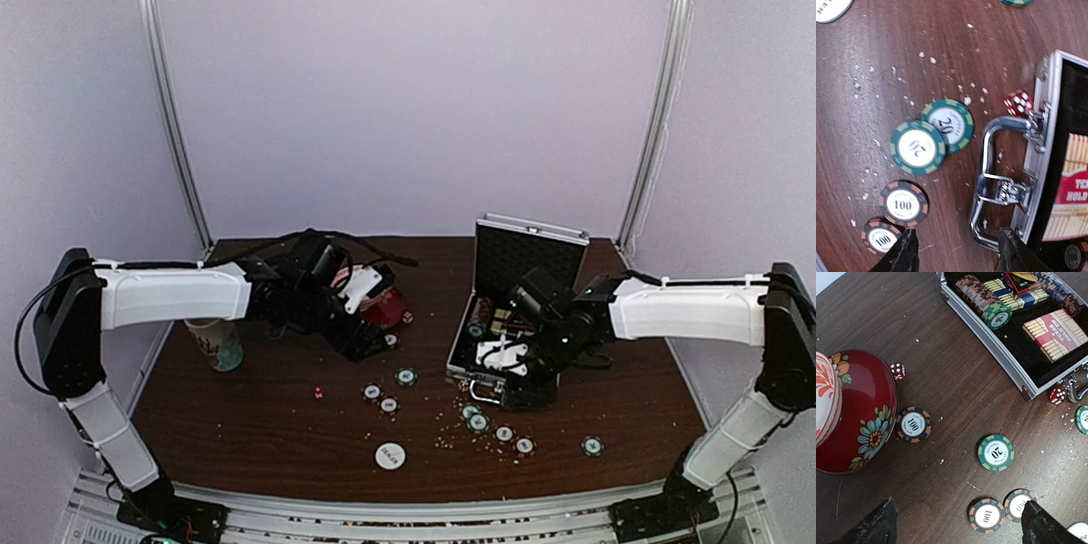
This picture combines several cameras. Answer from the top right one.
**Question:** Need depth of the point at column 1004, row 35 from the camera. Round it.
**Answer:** 0.14 m

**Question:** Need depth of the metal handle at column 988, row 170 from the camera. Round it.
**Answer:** 0.14 m

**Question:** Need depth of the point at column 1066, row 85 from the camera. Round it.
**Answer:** 0.11 m

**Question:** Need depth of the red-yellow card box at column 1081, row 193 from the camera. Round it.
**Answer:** 0.13 m

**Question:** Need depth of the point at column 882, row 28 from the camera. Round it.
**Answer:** 0.13 m

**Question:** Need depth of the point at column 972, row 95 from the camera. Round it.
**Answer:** 0.14 m

